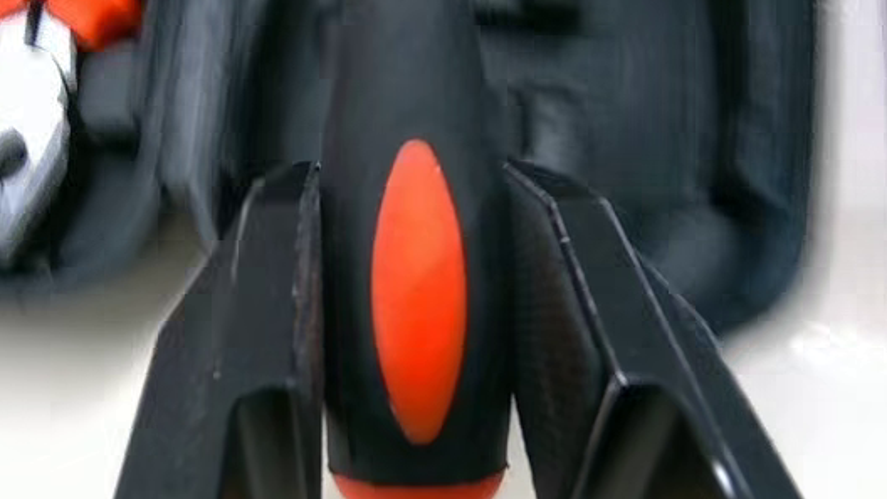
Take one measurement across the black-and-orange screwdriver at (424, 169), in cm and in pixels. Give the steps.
Actual size ≈ 2.2 cm
Edges: (324, 171), (502, 168)
Size in the image = √((502 - 324)² + (171 - 168)²) = 178 px
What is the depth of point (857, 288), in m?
0.155
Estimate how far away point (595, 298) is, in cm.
6.1
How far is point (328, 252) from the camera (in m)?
0.077
